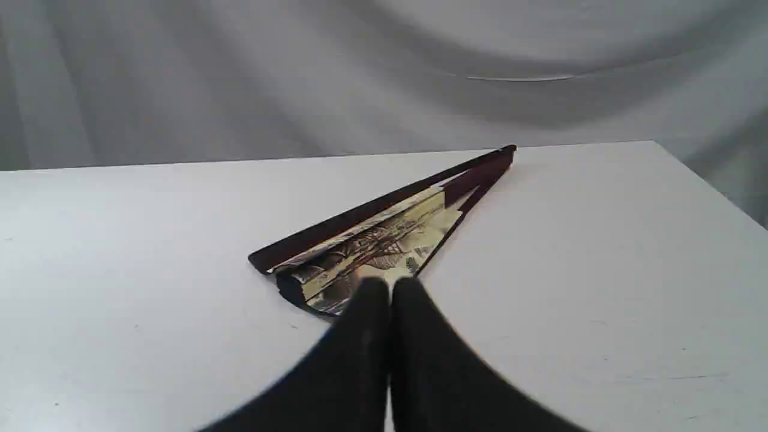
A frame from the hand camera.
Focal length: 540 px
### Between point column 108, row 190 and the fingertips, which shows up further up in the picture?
Point column 108, row 190.

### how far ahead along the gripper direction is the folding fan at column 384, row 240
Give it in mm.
342 mm.

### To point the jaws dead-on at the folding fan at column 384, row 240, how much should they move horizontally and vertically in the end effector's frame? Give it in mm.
Left 3 mm / down 142 mm.

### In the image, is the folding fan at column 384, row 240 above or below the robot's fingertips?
Above.

